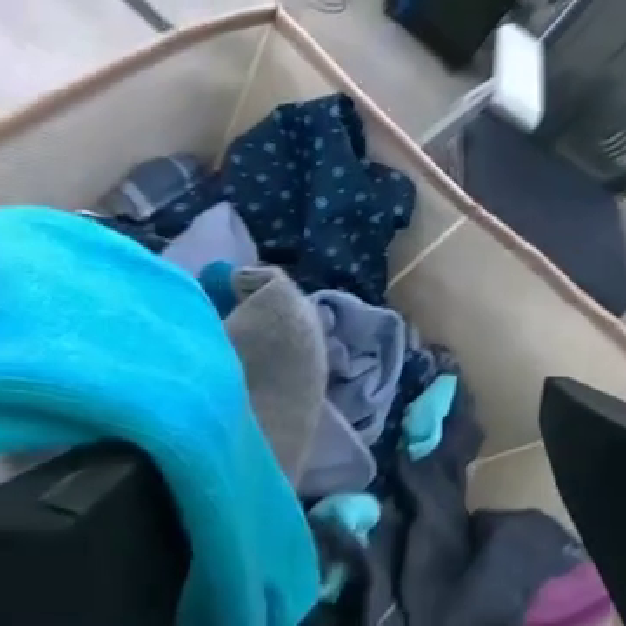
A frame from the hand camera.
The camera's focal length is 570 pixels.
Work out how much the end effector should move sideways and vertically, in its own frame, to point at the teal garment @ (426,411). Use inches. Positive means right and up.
1.3, -3.3

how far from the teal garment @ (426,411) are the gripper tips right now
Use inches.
6.7

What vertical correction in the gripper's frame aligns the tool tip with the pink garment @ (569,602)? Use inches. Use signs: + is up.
-5.2

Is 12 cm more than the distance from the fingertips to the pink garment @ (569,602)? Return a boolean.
false

